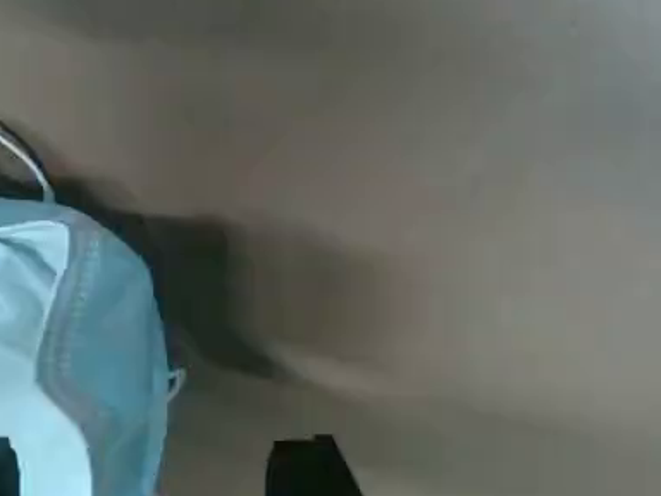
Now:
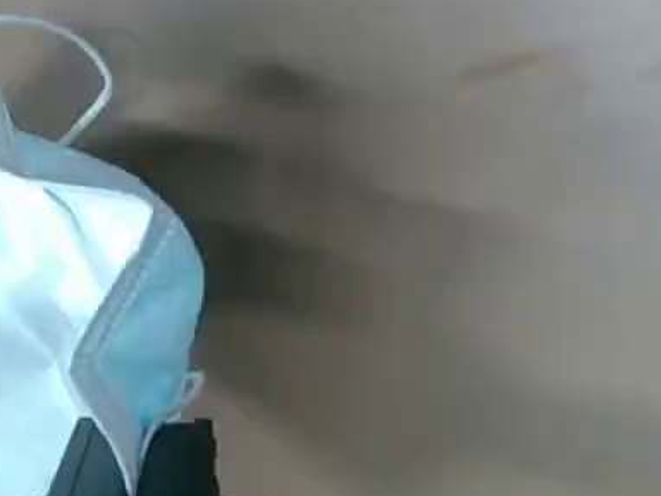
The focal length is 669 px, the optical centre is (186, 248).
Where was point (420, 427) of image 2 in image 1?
[409, 362]
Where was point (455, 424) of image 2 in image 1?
[450, 357]
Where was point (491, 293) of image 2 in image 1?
[502, 196]
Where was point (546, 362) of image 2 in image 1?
[565, 281]
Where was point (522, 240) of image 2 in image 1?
[545, 127]
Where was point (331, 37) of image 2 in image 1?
out of view
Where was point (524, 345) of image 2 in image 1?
[539, 260]
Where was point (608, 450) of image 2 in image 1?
[632, 384]
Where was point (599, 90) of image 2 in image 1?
out of view
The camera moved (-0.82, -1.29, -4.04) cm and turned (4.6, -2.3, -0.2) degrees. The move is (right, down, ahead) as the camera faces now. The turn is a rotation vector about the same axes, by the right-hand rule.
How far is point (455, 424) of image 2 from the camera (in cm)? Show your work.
In image 1: (450, 357)
Lens distortion: small
Without the rotation = (450, 357) rotated by (-4.6, 2.3, 0.2) degrees = (486, 416)
Shift in x = 486 - 455 = 31 px
Pixels from centre = 486 - 186 = 300 px
Depth = (focal length * move right - pixels from centre * move ahead) / shift = (669 * (-0.82) - 300 * (-4.04)) / 31 = (-548.58 - (-1212)) / 31 = 663.42 / 31 = 21.4 cm
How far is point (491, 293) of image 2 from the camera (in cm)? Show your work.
In image 1: (502, 196)
Lens distortion: small
Without the rotation = (502, 196) rotated by (-4.6, 2.3, 0.2) degrees = (535, 250)
Shift in x = 535 - 491 = 44 px
Pixels from centre = 535 - 186 = 349 px
Depth = (focal length * move right - pixels from centre * move ahead) / shift = (669 * (-0.82) - 349 * (-4.04)) / 44 = (-548.58 - (-1409.96)) / 44 = 861.38 / 44 = 19.6 cm
